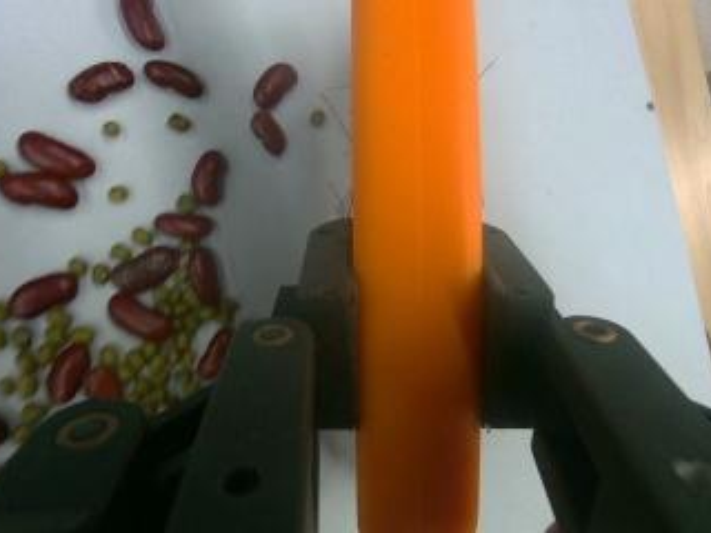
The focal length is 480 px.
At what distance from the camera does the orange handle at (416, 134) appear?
6.7 cm
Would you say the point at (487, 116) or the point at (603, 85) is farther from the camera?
the point at (603, 85)
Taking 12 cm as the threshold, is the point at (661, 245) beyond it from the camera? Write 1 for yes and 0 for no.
1
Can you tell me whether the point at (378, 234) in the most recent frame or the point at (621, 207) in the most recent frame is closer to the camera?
the point at (378, 234) in the most recent frame
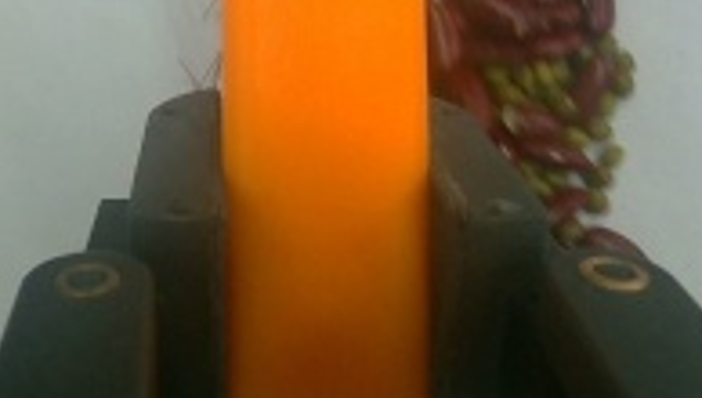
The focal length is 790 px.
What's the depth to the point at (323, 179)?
8.3 cm
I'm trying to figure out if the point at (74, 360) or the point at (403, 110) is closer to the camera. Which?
the point at (74, 360)
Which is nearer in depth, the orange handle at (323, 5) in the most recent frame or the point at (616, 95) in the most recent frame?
the orange handle at (323, 5) in the most recent frame
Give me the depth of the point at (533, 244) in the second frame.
8.0 cm
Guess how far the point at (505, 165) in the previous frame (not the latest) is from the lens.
19.0 cm
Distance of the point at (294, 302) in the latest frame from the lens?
8.2 cm
